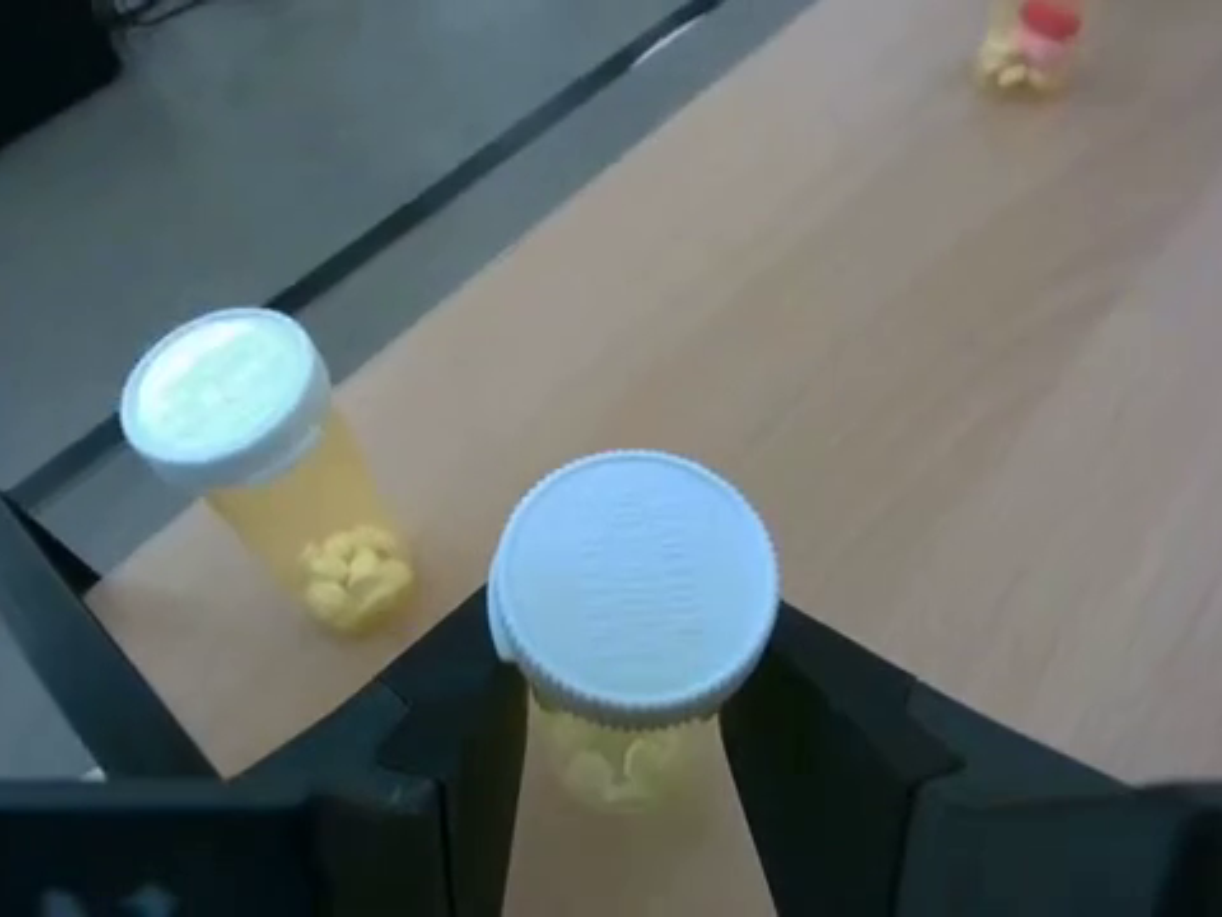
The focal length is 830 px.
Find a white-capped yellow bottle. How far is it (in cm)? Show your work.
Location: (632, 612)
Endpoints: (498, 547), (735, 688)
Size in the image = sqrt((735 - 498)**2 + (688 - 547)**2) = 276 px
Actual size ~ 2.4 cm
Distance = focal length * actual size / size in the image = 830 * 2.4 / 276 = 7.2 cm
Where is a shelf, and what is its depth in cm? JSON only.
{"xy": [948, 383], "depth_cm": 16.6}
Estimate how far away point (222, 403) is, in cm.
10.4
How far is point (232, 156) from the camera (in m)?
1.912
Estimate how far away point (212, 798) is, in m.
0.035
